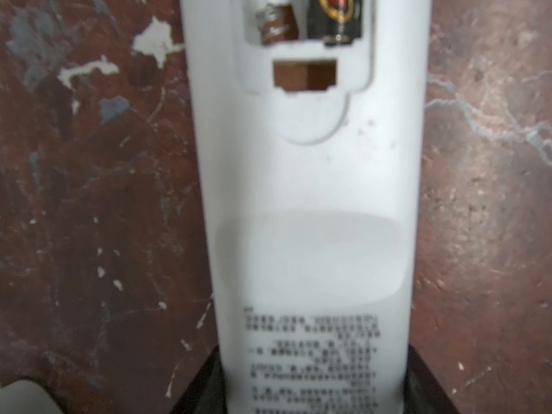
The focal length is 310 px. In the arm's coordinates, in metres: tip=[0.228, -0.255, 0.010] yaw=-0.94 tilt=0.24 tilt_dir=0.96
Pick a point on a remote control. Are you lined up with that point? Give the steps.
Remote control: pixel (317, 196)
Spot straight below the gripper: (314, 366)
Offset right in the picture ≈ 0.002 m
Offset up in the picture ≈ 0.054 m
Picture right, in the arm's axes = (cos(yaw), sin(yaw)) = (cos(-0.94), sin(-0.94)) = (0.590, -0.808)
Picture up, in the arm's axes = (-sin(yaw), cos(yaw)) = (0.808, 0.590)
Move = offset right × picture right + offset up × picture up = 0.002 × (0.590, -0.808) + 0.054 × (0.808, 0.590) = (0.045, 0.030) m
New position = tip + move = (0.228, -0.255) + (0.045, 0.030) = (0.273, -0.225) m
Distance to move = √(0.045² + 0.030²) = 0.054 m
Lined up (within 0.02 m)? 0.054 ≥ 0.02, so no
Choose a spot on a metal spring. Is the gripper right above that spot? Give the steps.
Metal spring: pixel (276, 22)
Spot straight below the gripper: (314, 366)
Offset right in the picture ≈ -0.005 m
Offset up in the picture ≈ 0.086 m
Picture right, in the arm's axes = (cos(yaw), sin(yaw)) = (cos(-0.94), sin(-0.94)) = (0.590, -0.808)
Picture up, in the arm's axes = (-sin(yaw), cos(yaw)) = (0.808, 0.590)
Move = offset right × picture right + offset up × picture up = -0.005 × (0.590, -0.808) + 0.086 × (0.808, 0.590) = (0.067, 0.055) m
New position = tip + move = (0.228, -0.255) + (0.067, 0.055) = (0.295, -0.200) m
Distance to move = √(0.067² + 0.055²) = 0.087 m
Lined up (within 0.02 m)? 0.087 ≥ 0.02, so no
